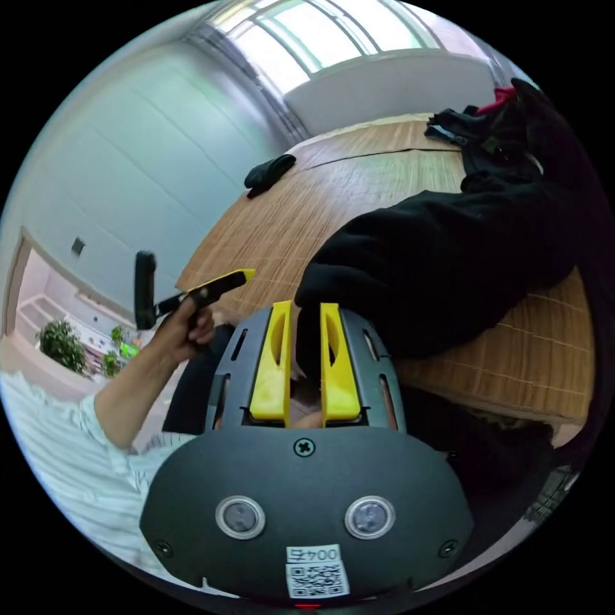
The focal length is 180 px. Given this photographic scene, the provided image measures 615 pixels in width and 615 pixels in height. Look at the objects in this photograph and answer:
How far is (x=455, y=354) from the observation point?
17.7cm

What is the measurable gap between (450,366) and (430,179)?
1.508 feet

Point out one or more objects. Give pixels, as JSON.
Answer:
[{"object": "black pants", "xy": [449, 262]}, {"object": "woven bamboo mat", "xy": [359, 192]}]

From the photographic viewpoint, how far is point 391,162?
433 mm

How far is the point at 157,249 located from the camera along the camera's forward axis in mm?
1139

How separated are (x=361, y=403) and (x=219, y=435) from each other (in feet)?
0.172

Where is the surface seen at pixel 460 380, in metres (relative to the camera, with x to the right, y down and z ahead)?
(0.182, 0.079, 0.161)

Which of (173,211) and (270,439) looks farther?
(173,211)

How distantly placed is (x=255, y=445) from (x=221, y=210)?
2021mm

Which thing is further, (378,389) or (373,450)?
(378,389)

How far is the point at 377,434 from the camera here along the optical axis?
0.047m

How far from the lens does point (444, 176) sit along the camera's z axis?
1.001 feet

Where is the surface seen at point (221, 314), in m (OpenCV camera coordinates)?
(-0.253, -0.001, 0.483)

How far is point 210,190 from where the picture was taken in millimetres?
1352

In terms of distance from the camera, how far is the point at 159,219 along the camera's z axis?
3.541 feet

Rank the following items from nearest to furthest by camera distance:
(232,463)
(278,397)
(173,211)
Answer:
1. (232,463)
2. (278,397)
3. (173,211)

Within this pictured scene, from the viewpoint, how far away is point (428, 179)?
32.7 cm

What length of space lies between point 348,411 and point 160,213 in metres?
1.858
